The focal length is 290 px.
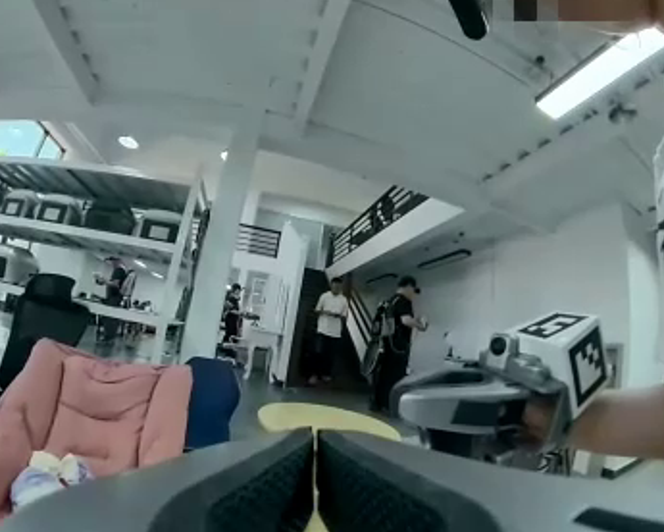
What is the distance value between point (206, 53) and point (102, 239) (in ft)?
5.064

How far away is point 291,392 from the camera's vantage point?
3.536 m

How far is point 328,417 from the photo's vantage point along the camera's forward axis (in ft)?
3.996

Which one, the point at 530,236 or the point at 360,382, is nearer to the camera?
the point at 530,236

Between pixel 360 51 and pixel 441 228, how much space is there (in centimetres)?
250.6

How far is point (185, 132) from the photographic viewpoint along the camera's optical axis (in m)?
2.318

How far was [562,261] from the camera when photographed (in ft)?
9.903

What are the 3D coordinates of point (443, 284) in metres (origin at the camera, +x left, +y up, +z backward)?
(-2.041, -0.317, -5.137)

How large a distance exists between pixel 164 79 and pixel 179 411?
100.49 inches

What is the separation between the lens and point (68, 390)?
0.754 m

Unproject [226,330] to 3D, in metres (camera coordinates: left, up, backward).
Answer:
(1.864, -1.132, -4.805)

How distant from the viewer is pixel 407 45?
64.24 inches

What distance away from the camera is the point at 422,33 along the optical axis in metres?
1.527

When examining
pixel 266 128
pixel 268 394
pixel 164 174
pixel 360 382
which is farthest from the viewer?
pixel 360 382

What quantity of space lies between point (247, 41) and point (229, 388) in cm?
232.8

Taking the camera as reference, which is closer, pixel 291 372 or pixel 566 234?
pixel 566 234

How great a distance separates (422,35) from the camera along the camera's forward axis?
1539 mm

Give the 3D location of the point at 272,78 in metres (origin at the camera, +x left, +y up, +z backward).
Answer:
(0.442, 1.474, -2.032)

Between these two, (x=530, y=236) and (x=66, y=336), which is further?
(x=530, y=236)

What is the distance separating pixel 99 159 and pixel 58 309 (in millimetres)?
7654

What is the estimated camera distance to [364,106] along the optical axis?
2246 millimetres

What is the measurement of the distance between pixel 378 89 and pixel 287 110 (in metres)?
0.803

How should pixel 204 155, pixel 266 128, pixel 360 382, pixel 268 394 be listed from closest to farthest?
1. pixel 266 128
2. pixel 268 394
3. pixel 360 382
4. pixel 204 155
